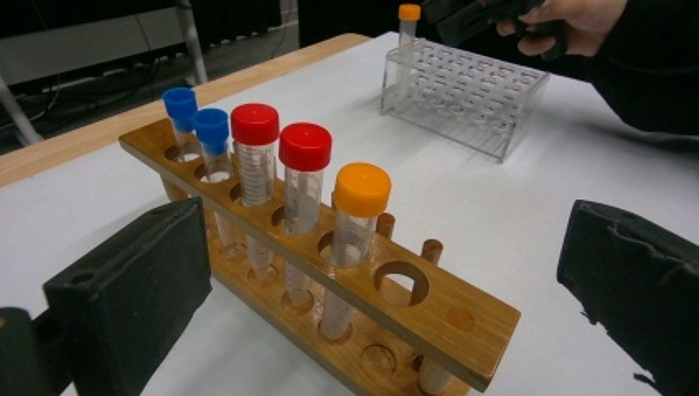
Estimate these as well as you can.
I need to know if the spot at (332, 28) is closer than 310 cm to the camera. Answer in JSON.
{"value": true}
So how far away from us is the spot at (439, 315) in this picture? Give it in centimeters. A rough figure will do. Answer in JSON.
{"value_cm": 14}
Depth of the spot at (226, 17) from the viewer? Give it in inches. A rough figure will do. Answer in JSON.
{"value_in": 90}
